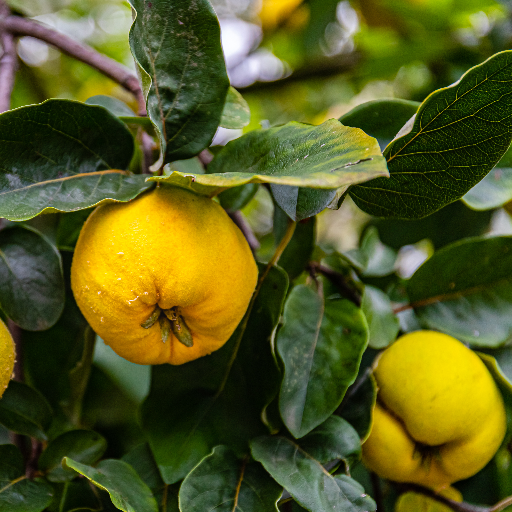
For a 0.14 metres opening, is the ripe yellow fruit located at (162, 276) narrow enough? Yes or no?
yes
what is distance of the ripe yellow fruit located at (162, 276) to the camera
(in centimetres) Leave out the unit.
32.3
